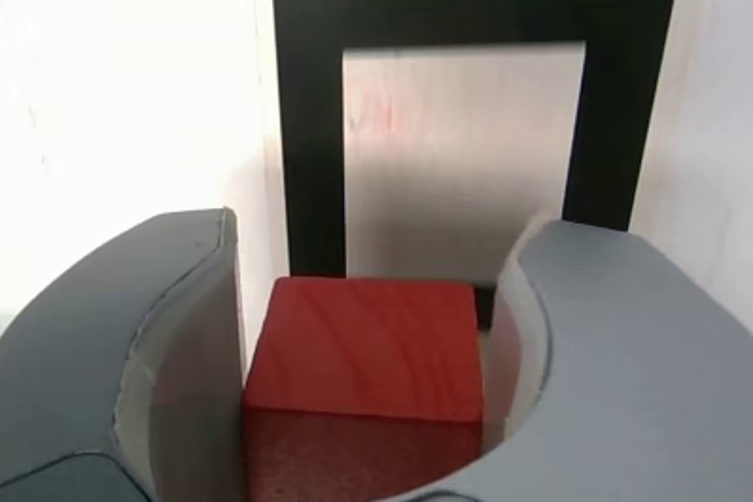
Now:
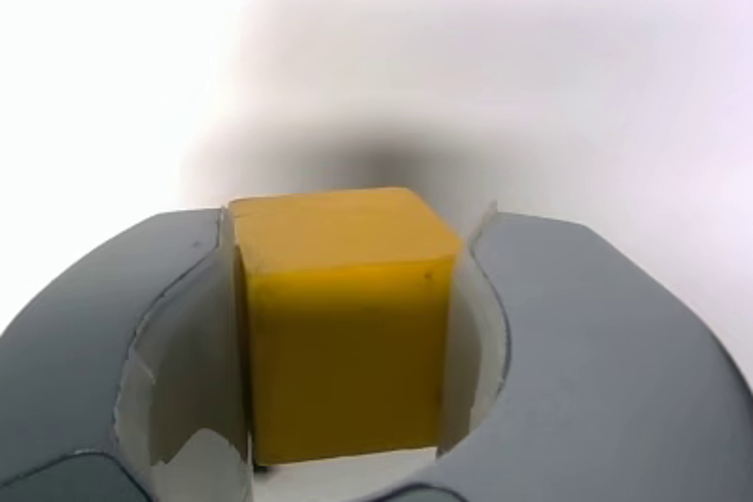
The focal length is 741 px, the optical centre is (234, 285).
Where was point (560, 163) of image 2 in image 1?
out of view
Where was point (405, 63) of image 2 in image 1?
out of view
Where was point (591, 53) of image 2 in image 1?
out of view
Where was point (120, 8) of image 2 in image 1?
out of view
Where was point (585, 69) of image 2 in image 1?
out of view
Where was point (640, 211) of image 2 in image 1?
out of view
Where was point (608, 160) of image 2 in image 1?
out of view
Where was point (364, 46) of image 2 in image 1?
out of view
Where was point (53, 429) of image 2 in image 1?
on the gripper
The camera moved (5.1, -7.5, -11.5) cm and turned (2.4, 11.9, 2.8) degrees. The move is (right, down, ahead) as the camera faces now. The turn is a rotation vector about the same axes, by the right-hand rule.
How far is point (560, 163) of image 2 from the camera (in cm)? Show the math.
Same point in image 1: out of view, so can't triangulate
Estimated depth ≈ 27.7 cm
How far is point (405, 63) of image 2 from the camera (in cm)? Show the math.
Same point in image 1: out of view, so can't triangulate
Estimated depth ≈ 26.1 cm
